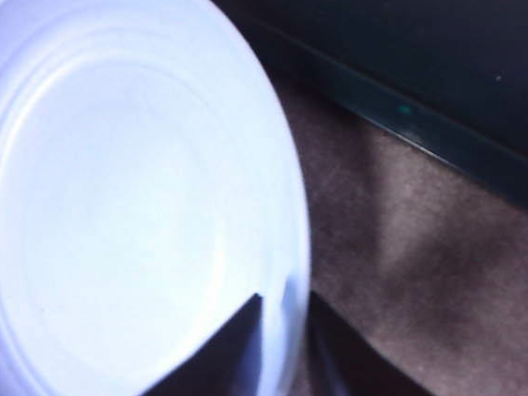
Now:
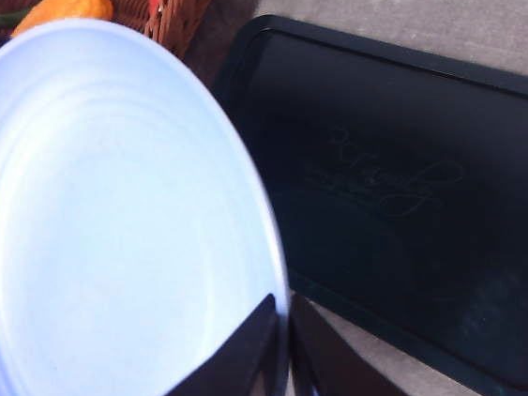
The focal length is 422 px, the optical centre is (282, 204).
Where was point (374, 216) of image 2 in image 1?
out of view
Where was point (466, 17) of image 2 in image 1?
out of view
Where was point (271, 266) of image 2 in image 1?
moved
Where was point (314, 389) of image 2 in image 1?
on the gripper
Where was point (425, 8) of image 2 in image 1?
out of view
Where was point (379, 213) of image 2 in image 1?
out of view
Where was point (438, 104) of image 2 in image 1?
out of view
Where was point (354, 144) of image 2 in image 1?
out of view
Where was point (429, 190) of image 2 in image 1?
out of view
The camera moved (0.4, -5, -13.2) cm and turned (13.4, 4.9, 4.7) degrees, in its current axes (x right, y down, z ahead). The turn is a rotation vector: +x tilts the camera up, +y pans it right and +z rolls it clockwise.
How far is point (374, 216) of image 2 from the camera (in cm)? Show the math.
Match in image 1: out of view, so can't triangulate
Depth by eye ≈ 24.9 cm
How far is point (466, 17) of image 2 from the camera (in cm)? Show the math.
Match in image 1: out of view, so can't triangulate
Depth by eye ≈ 25.3 cm
